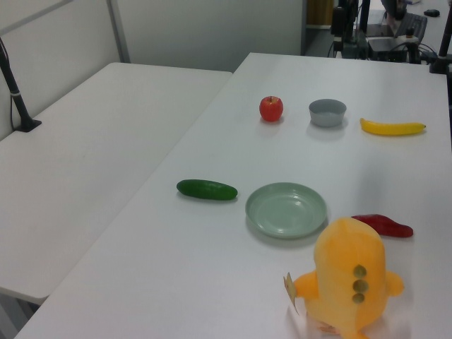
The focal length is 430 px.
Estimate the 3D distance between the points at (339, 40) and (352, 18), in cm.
9.6
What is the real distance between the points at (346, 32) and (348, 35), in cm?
1.0
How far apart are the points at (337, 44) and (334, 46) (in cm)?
1.0
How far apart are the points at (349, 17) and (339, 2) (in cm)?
4.1
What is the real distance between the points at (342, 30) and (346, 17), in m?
0.047
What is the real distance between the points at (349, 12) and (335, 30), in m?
0.057
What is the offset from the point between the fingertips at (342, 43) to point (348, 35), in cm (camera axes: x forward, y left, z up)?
2.7, -2.2, 2.7
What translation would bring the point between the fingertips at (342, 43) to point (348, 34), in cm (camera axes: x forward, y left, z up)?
2.5, -2.1, 3.0
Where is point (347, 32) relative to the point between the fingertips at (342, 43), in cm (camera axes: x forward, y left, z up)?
2.4, -1.9, 3.3
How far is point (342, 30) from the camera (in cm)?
96.6
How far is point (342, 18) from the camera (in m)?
0.948
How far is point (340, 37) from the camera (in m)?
0.986
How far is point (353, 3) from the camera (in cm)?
99.6
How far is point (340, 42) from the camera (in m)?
0.994
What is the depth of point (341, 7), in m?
0.953
